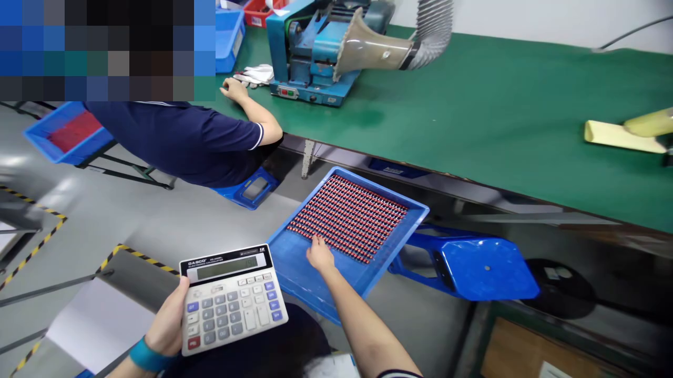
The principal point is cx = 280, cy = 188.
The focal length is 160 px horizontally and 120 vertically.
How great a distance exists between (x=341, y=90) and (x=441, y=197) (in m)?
1.22

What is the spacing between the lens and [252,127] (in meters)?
0.47

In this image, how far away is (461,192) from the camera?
1040mm

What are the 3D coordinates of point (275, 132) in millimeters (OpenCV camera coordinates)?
(-16, -242, 532)

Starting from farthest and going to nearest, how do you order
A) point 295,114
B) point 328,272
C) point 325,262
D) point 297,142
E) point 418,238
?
point 297,142
point 418,238
point 295,114
point 325,262
point 328,272

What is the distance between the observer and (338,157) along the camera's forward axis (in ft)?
3.72

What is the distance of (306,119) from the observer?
2.202 feet

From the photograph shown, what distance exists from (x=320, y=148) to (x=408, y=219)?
0.78m

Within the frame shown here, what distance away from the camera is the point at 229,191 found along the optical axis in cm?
87.5

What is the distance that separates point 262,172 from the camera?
0.96m

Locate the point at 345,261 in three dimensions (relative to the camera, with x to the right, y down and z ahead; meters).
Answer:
(0.227, 0.342, 0.577)

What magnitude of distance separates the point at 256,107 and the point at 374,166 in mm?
916

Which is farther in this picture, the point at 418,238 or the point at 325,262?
the point at 418,238

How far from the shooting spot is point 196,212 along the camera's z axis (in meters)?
1.33

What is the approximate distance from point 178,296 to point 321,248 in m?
0.37

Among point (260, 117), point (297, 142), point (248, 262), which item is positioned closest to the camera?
point (248, 262)

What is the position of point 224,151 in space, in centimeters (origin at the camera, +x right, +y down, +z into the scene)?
(-16.7, -14.6, 48.8)

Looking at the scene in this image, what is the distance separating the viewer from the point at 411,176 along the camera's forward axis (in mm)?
1072

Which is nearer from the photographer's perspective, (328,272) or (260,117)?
(328,272)

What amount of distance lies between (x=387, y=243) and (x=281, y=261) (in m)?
0.39

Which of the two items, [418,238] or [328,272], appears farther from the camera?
[418,238]

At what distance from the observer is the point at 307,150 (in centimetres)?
77.5

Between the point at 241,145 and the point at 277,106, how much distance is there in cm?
34.4
